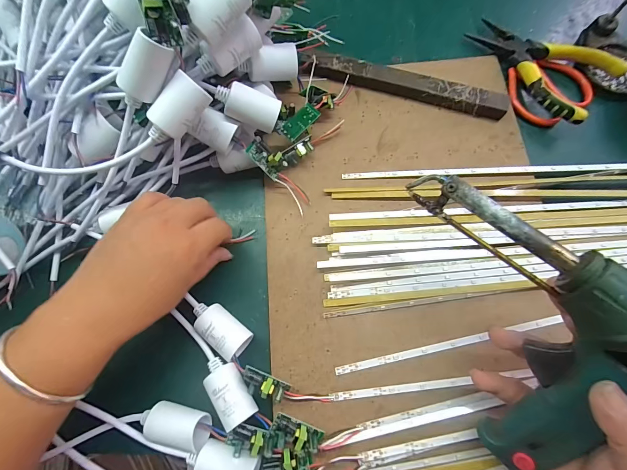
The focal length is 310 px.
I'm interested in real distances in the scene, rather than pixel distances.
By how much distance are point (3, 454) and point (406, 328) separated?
27.0 centimetres

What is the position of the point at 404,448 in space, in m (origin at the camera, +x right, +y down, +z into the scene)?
(0.070, 0.164, 0.234)

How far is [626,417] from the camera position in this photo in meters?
0.153

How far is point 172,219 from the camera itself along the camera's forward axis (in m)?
0.227

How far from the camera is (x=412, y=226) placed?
0.284 m

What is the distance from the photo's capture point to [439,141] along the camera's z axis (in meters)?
0.314

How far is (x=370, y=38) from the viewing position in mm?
346

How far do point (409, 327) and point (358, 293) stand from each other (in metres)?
0.052

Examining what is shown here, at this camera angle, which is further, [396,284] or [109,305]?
[396,284]

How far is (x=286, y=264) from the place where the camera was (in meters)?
0.284

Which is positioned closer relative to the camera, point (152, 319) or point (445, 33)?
point (152, 319)

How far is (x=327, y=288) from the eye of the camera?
27.7cm

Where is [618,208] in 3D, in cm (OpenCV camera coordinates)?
(28.5, -2.5, 28.6)

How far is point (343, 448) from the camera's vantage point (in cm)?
24.1

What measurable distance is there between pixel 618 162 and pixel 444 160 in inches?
6.58

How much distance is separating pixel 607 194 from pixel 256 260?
0.335 m

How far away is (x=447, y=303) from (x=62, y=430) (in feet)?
1.097

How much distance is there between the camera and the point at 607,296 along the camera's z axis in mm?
156

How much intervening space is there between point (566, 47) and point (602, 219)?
182 millimetres

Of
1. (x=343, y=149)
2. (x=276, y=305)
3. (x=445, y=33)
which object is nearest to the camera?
(x=276, y=305)

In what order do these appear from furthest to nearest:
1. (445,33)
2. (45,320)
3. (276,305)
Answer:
(445,33) → (276,305) → (45,320)

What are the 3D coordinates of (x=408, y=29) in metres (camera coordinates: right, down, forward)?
(0.110, -0.238, 0.355)

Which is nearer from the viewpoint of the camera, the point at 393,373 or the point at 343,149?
the point at 393,373
